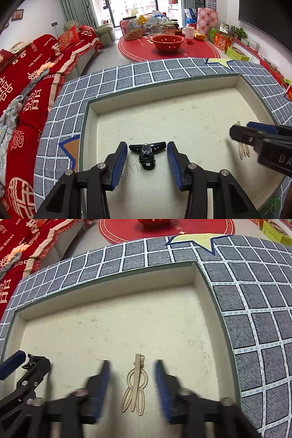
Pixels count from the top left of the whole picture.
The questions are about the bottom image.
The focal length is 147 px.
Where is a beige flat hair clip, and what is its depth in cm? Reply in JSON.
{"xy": [135, 386], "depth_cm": 12.6}
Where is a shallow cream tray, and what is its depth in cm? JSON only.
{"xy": [209, 294], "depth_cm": 11.7}
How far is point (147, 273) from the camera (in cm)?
14.9
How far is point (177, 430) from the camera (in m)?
0.099
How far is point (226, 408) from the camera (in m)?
0.060
